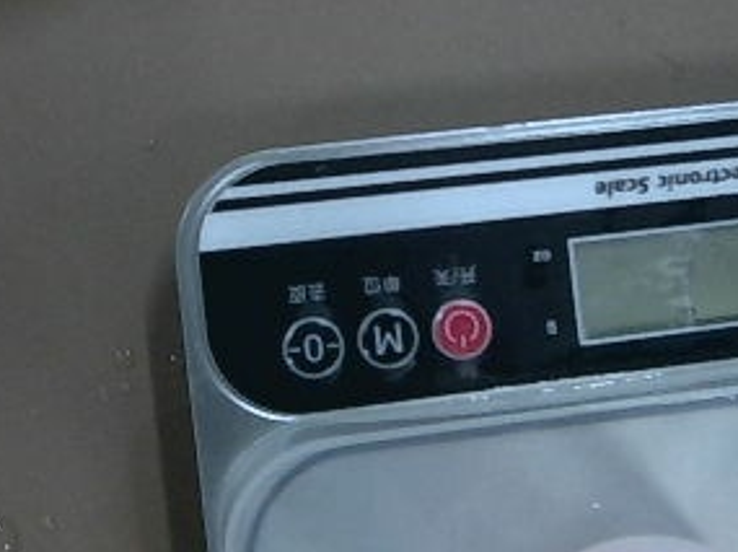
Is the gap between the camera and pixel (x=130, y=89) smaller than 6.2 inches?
No.
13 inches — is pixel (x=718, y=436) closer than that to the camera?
Yes.
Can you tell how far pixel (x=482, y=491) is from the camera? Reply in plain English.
Pixel (x=482, y=491) appears at a camera distance of 8.7 inches.
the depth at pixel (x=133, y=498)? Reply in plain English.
The distance between the lens and pixel (x=133, y=498) is 9.8 inches.
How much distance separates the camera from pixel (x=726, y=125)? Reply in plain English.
Measured from the camera, pixel (x=726, y=125) is 9.5 inches away.
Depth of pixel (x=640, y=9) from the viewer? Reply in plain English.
Judging by eye, pixel (x=640, y=9) is 10.2 inches from the camera.
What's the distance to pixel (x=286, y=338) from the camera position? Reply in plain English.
From where the picture was taken, pixel (x=286, y=338) is about 9.1 inches away.
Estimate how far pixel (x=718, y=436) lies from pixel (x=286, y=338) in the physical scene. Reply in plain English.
A straight line from pixel (x=286, y=338) to pixel (x=718, y=436) would be 3.3 inches long.
